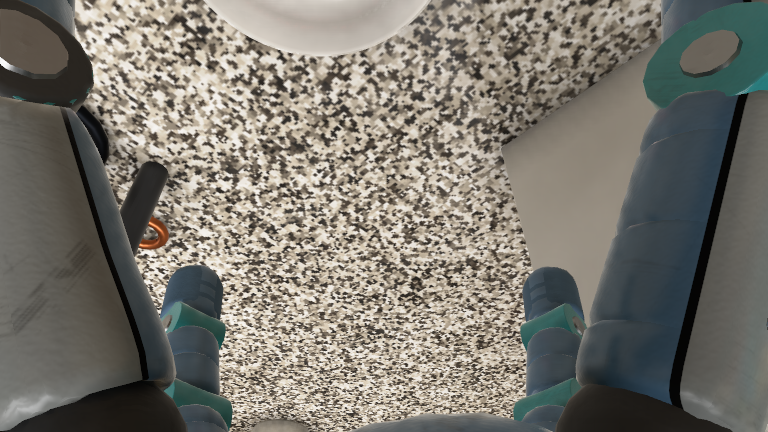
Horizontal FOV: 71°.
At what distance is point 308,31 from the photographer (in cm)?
34.7

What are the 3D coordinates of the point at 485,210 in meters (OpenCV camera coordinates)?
(0.095, -0.005, 0.511)

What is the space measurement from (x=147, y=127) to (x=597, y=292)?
17.61 inches

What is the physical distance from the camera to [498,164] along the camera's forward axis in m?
0.472

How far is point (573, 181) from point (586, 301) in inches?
3.73

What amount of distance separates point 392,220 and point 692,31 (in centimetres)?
45.7

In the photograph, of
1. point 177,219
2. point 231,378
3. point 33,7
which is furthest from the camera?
point 231,378

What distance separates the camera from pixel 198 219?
51.5 cm

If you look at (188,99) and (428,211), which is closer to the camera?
(188,99)

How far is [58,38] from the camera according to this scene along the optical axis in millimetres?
60

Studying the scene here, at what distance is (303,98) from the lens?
423 mm

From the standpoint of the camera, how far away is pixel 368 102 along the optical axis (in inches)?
16.78

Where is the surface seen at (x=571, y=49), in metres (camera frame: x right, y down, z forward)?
(0.137, -0.121, 0.397)

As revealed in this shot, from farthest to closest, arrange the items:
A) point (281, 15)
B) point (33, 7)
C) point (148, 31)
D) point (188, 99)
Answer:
point (188, 99)
point (148, 31)
point (281, 15)
point (33, 7)

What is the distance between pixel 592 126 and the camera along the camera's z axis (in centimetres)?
39.3

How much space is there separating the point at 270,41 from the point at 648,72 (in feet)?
0.998

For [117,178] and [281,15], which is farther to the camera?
[117,178]

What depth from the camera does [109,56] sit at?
1.301 ft

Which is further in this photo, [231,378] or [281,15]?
[231,378]

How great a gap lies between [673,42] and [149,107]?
42.9 centimetres

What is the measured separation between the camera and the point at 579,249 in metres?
0.344

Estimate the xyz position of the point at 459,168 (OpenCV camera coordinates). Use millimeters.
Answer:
(66, -41, 474)

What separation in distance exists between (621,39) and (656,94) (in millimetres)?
376
